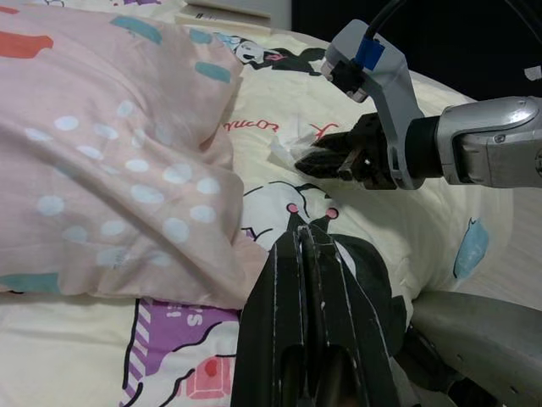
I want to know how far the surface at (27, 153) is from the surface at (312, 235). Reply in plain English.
A string stretched from the surface at (27, 153) to the surface at (312, 235) would measure 17.6 cm.
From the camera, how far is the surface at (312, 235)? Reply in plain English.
The surface at (312, 235) has a depth from the camera of 9.1 cm.
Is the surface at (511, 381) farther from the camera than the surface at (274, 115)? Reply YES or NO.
NO
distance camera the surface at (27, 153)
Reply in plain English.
The estimated depth of the surface at (27, 153) from the camera is 18.5 cm.
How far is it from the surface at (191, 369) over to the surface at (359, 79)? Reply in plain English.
The distance separating the surface at (191, 369) and the surface at (359, 79) is roughly 21.7 cm.
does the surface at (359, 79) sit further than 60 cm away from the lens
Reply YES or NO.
NO
